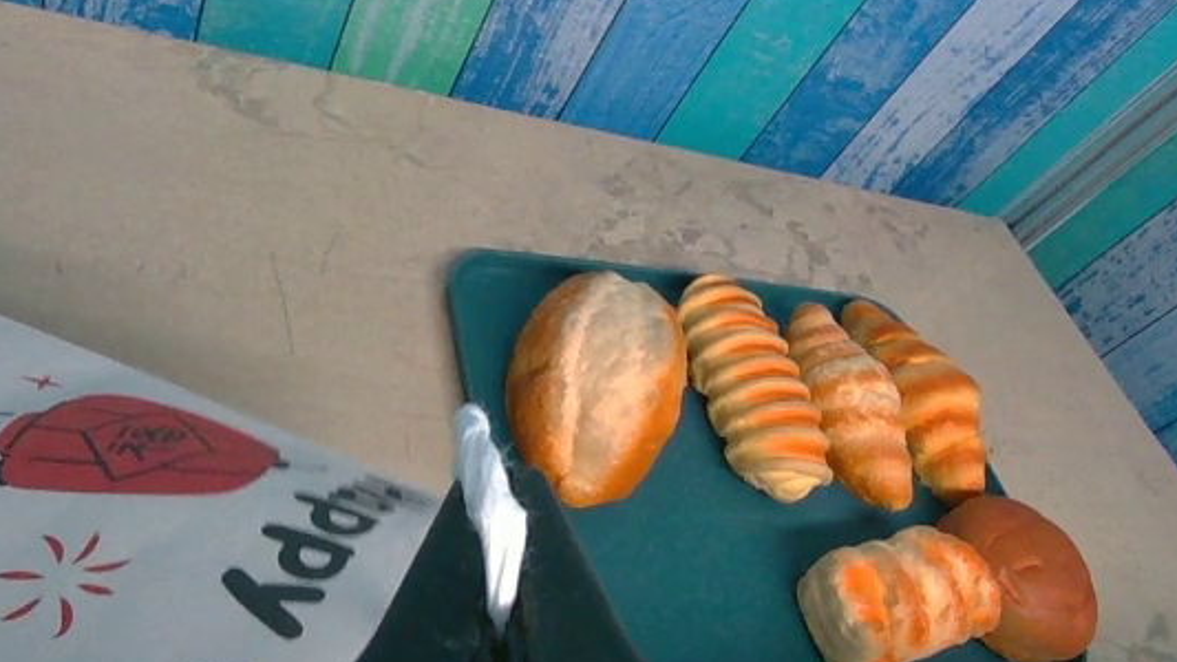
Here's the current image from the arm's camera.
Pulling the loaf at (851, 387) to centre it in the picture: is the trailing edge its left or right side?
Right.

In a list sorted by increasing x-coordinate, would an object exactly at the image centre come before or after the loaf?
Before.

